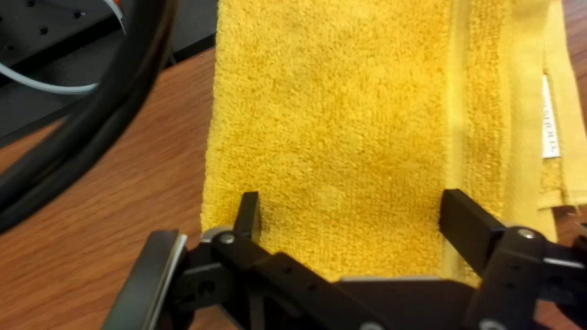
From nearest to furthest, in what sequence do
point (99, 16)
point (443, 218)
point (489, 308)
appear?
point (489, 308) → point (443, 218) → point (99, 16)

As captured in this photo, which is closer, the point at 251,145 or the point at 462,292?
the point at 462,292

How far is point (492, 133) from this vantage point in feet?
0.515

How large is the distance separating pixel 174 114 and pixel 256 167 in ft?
0.195

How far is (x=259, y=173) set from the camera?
163 mm

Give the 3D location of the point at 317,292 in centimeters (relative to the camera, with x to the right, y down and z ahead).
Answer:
(0.5, 3.1, 8.2)

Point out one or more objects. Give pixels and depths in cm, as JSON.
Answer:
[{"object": "small white label", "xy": [549, 118], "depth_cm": 16.5}]

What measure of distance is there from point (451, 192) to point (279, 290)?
3.85 inches

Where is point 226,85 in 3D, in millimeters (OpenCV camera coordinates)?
(-36, -42, 173)

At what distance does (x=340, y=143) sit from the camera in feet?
0.535

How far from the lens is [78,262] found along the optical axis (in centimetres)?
16.8

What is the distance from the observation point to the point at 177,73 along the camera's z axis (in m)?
0.191

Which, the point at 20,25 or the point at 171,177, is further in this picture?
the point at 20,25

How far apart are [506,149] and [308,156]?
9.1cm

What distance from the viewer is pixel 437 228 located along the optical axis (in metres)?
0.157

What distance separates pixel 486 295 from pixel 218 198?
0.117 meters

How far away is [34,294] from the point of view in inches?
6.58

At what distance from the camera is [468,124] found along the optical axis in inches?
6.33
